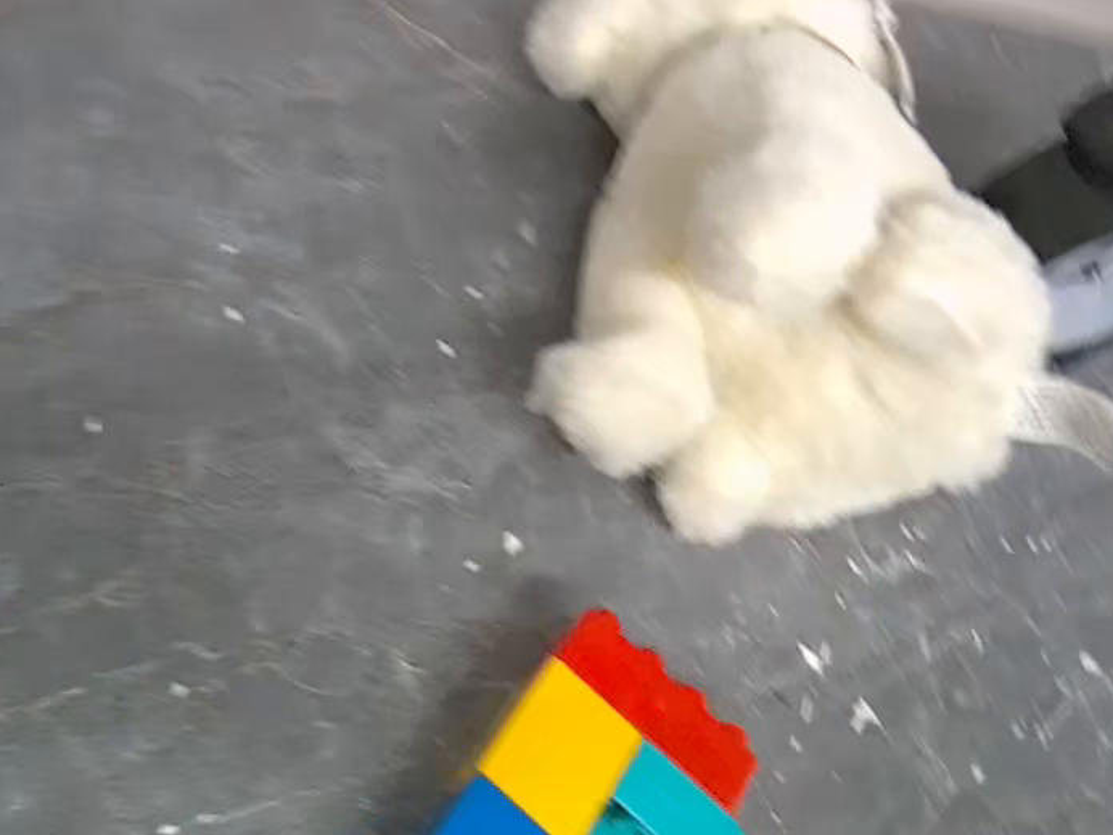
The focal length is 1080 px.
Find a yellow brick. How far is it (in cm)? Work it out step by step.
Position in the image: (557, 758)
Opposite edges: (524, 811), (602, 699)
Size in pixels = sqrt((602 - 524)^2 + (811 - 699)^2) = 136 px
Real size ≈ 3.6 cm
Distance from the camera = focal length * real size / size in pixels = 1080 * 3.6 / 136 = 28.6 cm
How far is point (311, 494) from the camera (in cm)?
33.5
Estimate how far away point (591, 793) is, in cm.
28.9
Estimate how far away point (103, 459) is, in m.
0.318
